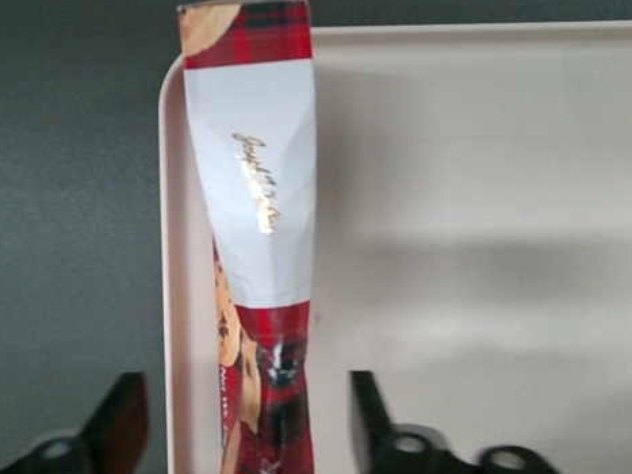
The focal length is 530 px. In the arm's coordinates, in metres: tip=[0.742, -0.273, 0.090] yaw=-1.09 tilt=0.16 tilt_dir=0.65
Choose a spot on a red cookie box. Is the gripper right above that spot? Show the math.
Red cookie box: pixel (257, 293)
Where the gripper would land: (242, 386)
Offset right in the image ≈ 0.006 m
Offset up in the image ≈ 0.031 m
Image right, in the arm's axes = (cos(yaw), sin(yaw)) = (cos(-1.09), sin(-1.09)) = (0.462, -0.887)
Image up, in the arm's axes = (-sin(yaw), cos(yaw)) = (0.887, 0.462)
Move = offset right × image right + offset up × image up = 0.006 × (0.462, -0.887) + 0.031 × (0.887, 0.462) = (0.030, 0.009) m
Goal = tip + move = (0.742, -0.273) + (0.030, 0.009) = (0.772, -0.264) m
Distance to move = √(0.030² + 0.009²) = 0.031 m
Lined up (within 0.02 m)? 0.031 ≥ 0.02, so no
